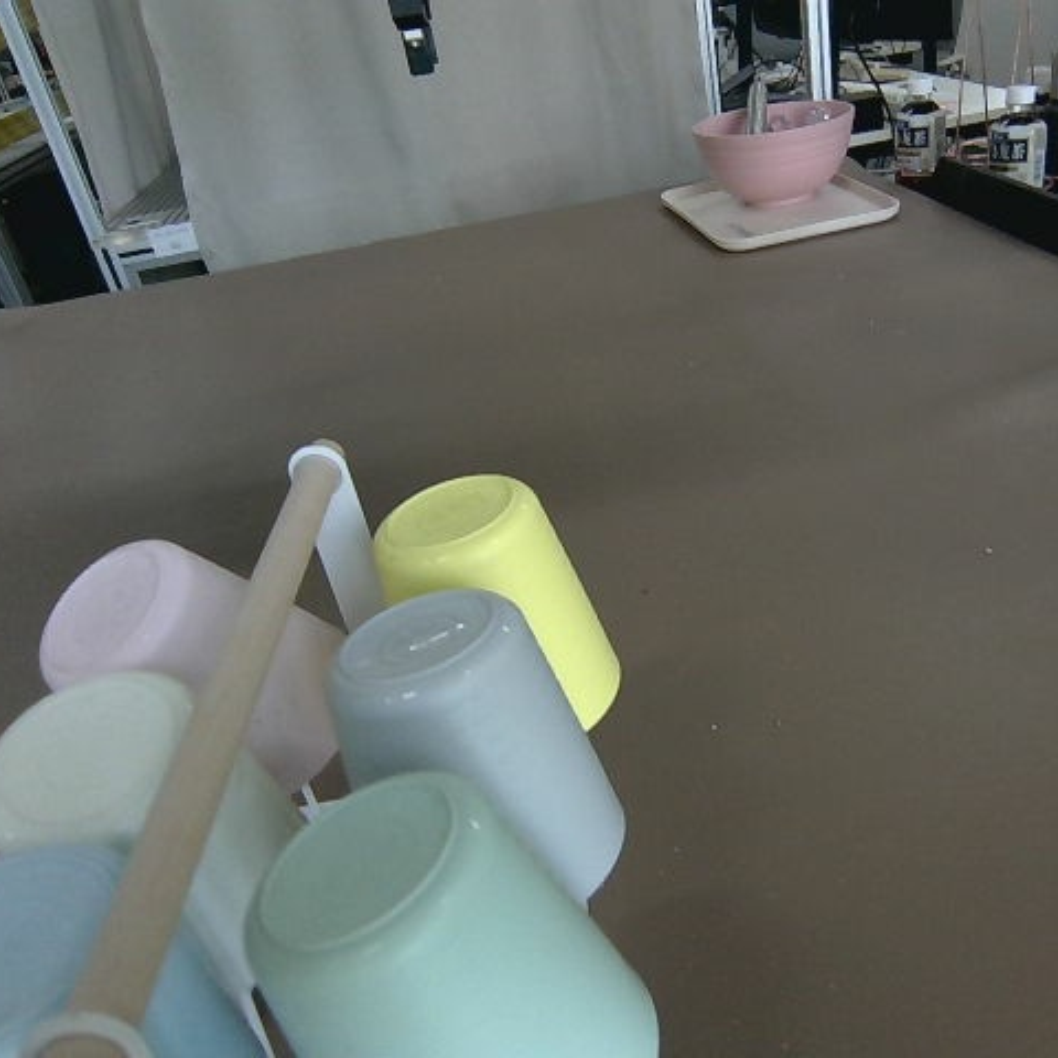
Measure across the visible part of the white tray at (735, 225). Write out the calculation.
True span ≈ 25.5 cm
Edge pixels: (683, 218), (898, 207)
Apparent span = √((898 - 683)² + (218 - 207)²) = 215 px
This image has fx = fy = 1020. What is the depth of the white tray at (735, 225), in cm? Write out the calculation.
Distance from the camera = focal length × true span / apparent span = 1020 × 25.5 / 215 = 121.0 cm
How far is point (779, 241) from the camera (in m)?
1.120
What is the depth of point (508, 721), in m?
0.279
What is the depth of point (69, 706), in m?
0.279
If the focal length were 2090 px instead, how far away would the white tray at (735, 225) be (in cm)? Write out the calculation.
Distance from the camera = focal length × true span / apparent span = 2090 × 25.5 / 215 = 247.9 cm
